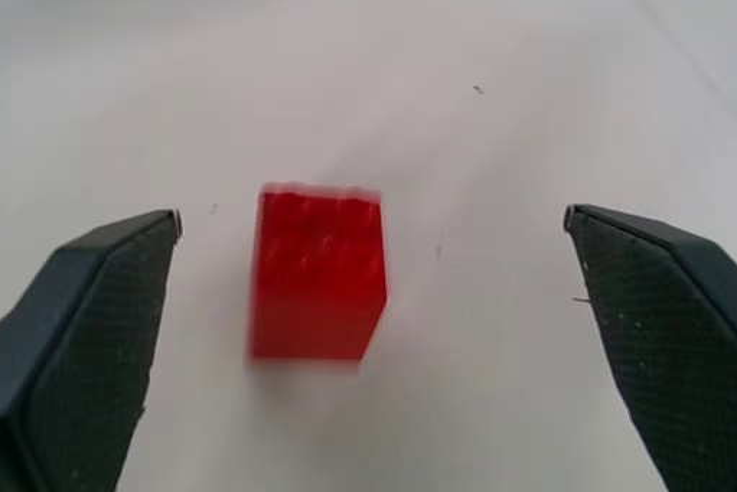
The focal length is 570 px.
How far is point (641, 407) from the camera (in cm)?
7.9
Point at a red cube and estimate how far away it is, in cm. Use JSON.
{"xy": [318, 271], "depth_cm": 13.2}
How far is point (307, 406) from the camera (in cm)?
14.7
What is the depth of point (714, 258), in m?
0.073
